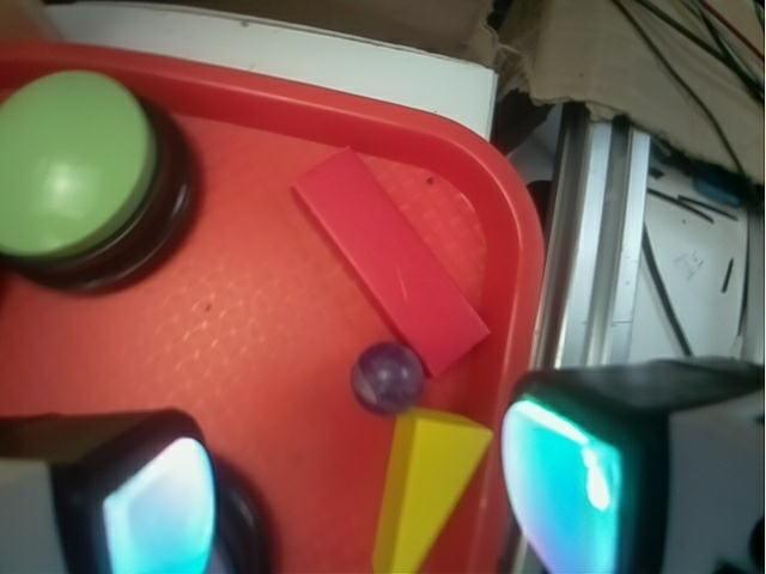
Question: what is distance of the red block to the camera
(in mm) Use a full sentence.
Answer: In this image, the depth of the red block is roughly 150 millimetres.

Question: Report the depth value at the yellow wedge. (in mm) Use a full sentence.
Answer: The yellow wedge lies at roughly 125 millimetres from the camera.

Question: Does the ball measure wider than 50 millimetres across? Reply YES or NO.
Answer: NO

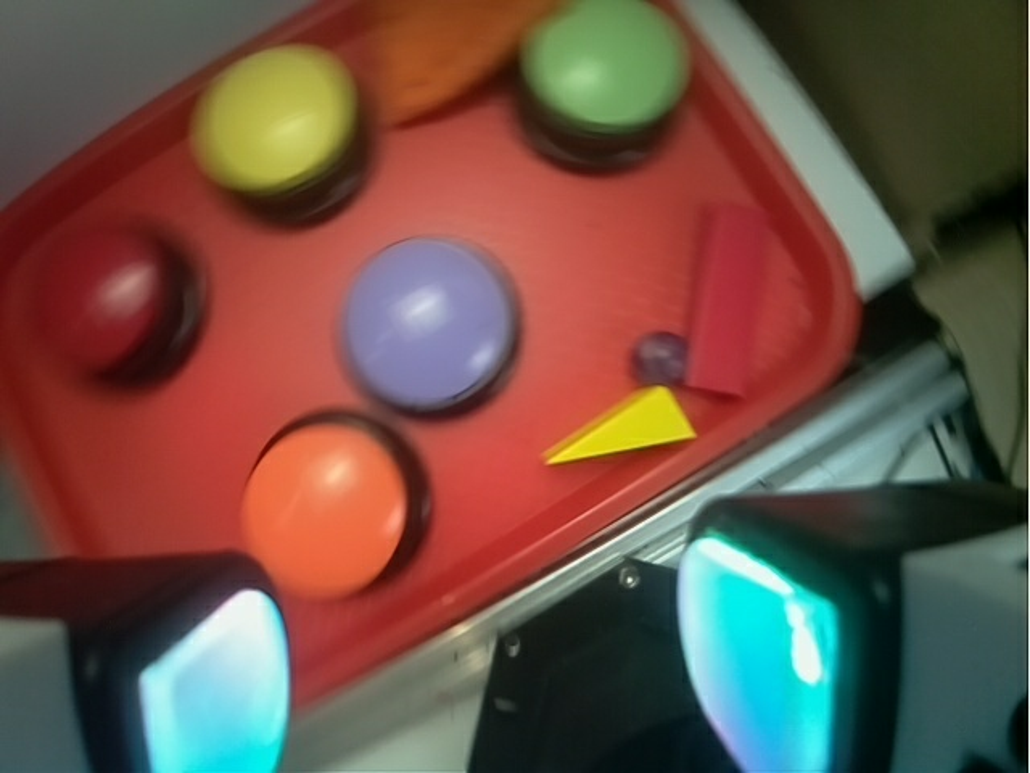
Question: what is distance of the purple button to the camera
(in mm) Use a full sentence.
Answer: In this image, the depth of the purple button is roughly 233 millimetres.

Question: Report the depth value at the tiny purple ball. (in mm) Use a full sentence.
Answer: The tiny purple ball lies at roughly 240 millimetres from the camera.

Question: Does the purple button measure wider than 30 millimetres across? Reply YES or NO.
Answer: YES

